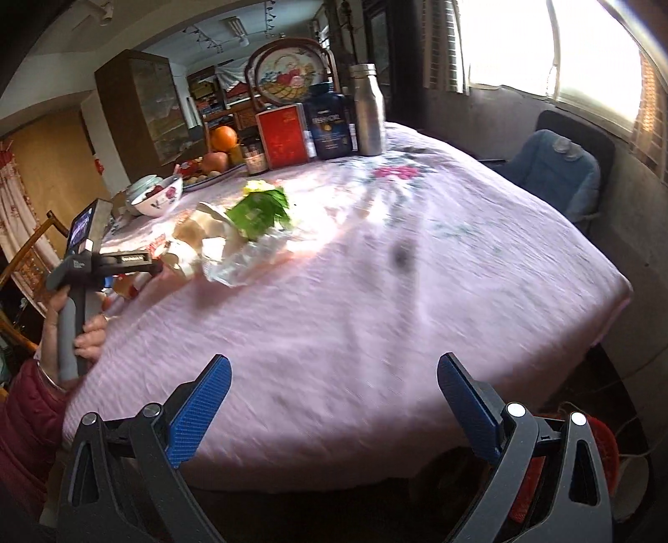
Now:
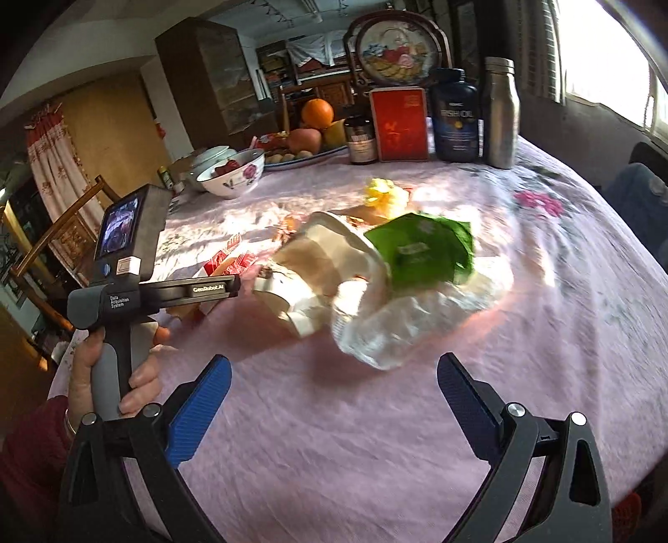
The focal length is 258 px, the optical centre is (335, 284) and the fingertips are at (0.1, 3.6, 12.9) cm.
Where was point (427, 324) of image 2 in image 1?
[255, 253]
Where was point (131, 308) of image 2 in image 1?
[86, 272]
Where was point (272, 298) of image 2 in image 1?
[169, 256]
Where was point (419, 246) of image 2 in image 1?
[256, 211]
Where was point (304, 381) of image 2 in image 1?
[190, 308]
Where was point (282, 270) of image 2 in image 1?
[177, 241]
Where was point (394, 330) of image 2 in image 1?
[237, 261]
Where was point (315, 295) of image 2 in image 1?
[196, 254]
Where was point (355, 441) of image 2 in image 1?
[216, 334]
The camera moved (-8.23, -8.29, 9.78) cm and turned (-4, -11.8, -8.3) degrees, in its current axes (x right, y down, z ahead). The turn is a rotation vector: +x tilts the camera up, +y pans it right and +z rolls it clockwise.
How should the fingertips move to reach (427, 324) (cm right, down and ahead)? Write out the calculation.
Match in image 1: (255, 253)
Lens distortion: too large to triangulate
Depth by eye ≈ 16.2 cm
Right of the camera ≈ 6.1 cm
Down from the camera ≈ 2.6 cm
Offset = (right, down, depth) − fingertips = (6.1, 2.6, 16.2) − (0.1, 3.6, 12.9) = (6.0, -1.0, 3.3) cm
If I closed now, would that point be between the fingertips? no
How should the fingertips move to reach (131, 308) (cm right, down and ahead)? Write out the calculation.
Match in image 1: (86, 272)
Lens distortion: too large to triangulate
Depth by eye ≈ 12.9 cm
Right of the camera ≈ -13.4 cm
Down from the camera ≈ 1.6 cm
Offset = (right, down, depth) − fingertips = (-13.4, 1.6, 12.9) − (0.1, 3.6, 12.9) = (-13.5, -2.0, 0.0) cm
If I closed now, would that point be between the fingertips? no
